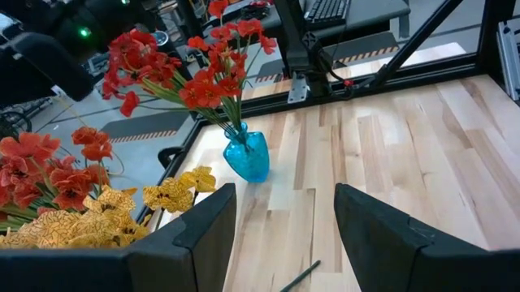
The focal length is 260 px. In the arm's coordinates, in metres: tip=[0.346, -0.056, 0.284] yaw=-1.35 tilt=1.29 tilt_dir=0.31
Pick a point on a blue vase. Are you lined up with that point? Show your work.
Blue vase: pixel (246, 152)
Going straight down, the gripper lands: below the image
Error right in the image ≈ -0.105 m
Error up in the image ≈ 0.322 m
Image right, in the arm's axes = (cos(yaw), sin(yaw)) = (cos(-1.35), sin(-1.35)) = (0.219, -0.976)
Image up, in the arm's axes = (-sin(yaw), cos(yaw)) = (0.976, 0.219)
Move = error right × image right + error up × image up = -0.105 × (0.219, -0.976) + 0.322 × (0.976, 0.219) = (0.291, 0.173) m
New position = tip + move = (0.346, -0.056) + (0.291, 0.173) = (0.637, 0.117) m
Distance to move = √(0.291² + 0.173²) = 0.339 m
Lined up (within 0.02 m)? 0.339 ≥ 0.02, so no
